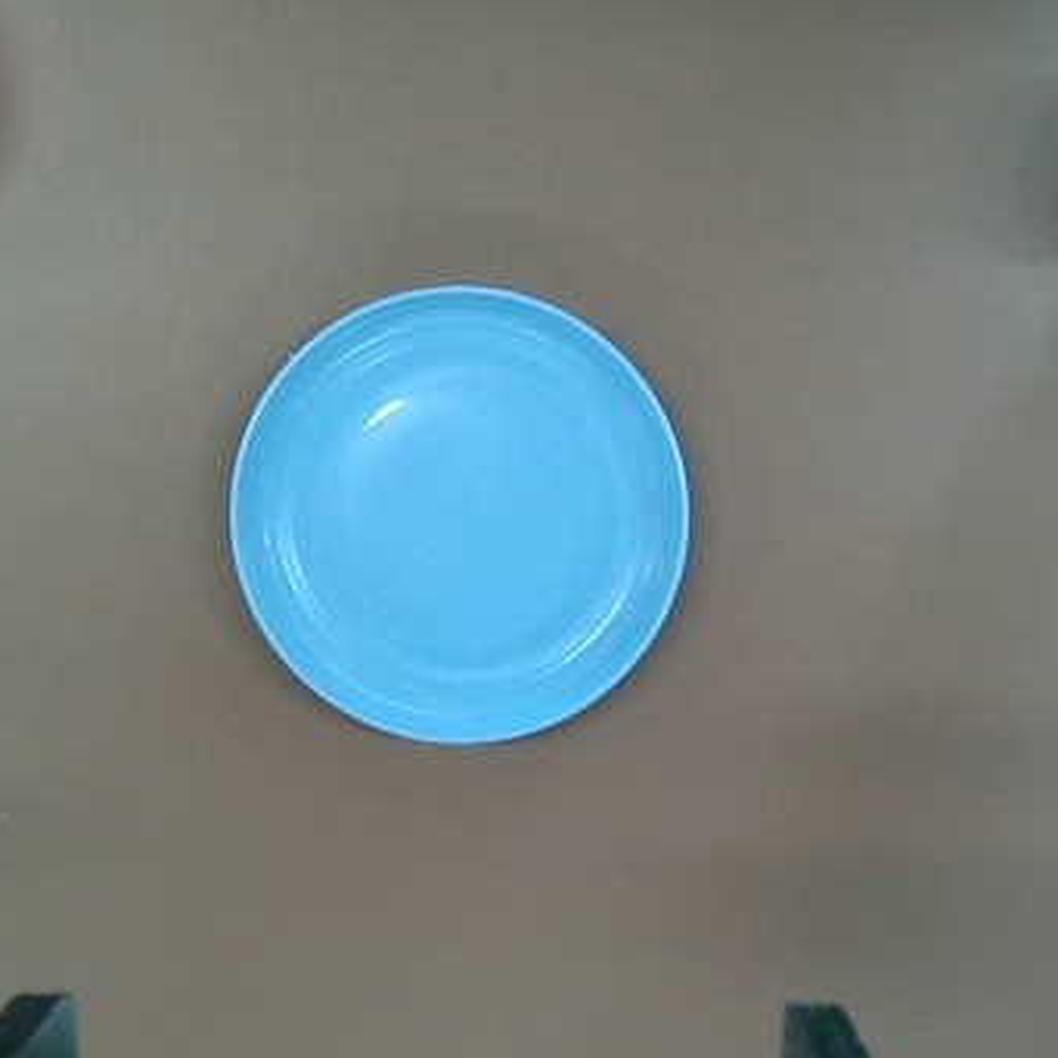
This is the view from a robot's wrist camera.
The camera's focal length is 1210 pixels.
Range to the blue plate?
around 21 in
I need the width of the blue plate.
around 8 in
